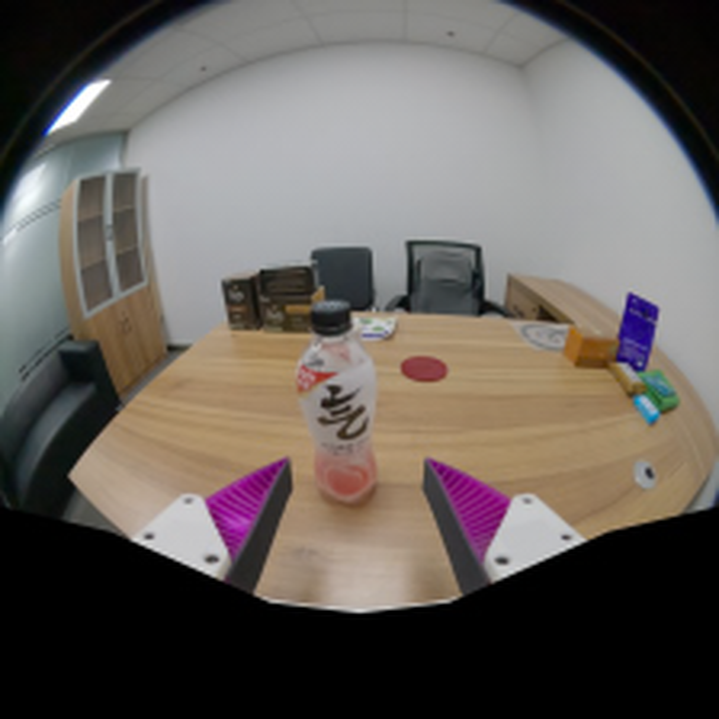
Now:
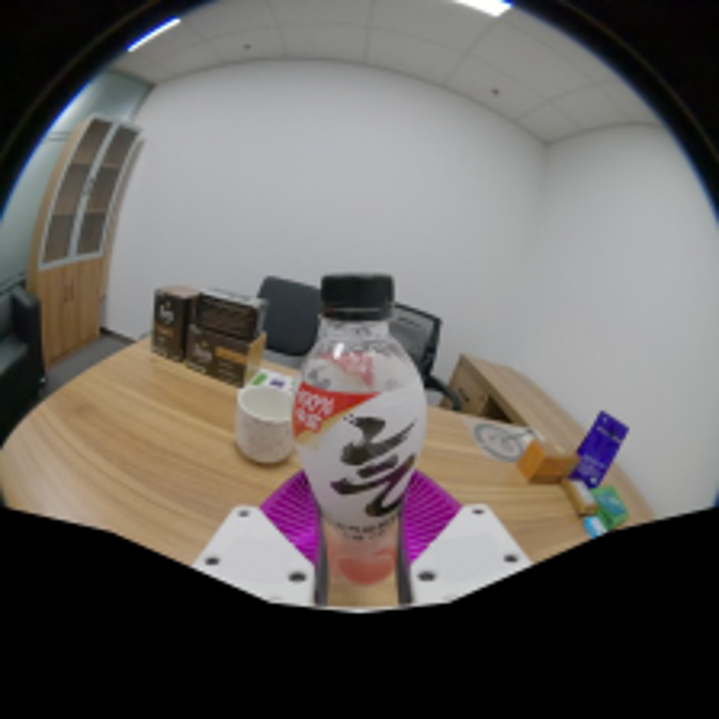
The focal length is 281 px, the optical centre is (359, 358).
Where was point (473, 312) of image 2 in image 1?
[511, 235]
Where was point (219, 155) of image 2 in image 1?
[228, 162]
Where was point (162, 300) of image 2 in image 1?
[229, 285]
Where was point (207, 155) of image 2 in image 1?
[215, 166]
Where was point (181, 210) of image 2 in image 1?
[211, 219]
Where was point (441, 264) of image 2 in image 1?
[467, 197]
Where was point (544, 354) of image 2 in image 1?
[583, 260]
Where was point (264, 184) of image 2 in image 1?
[281, 172]
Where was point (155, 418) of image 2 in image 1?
[248, 369]
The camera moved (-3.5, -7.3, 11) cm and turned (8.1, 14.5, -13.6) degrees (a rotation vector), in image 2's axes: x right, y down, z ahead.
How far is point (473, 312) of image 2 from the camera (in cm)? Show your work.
Match in image 1: (511, 235)
Lens distortion: too large to triangulate
Depth ≈ 177.0 cm
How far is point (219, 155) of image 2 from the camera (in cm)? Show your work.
Match in image 1: (228, 162)
Lens distortion: too large to triangulate
Depth ≈ 133.5 cm
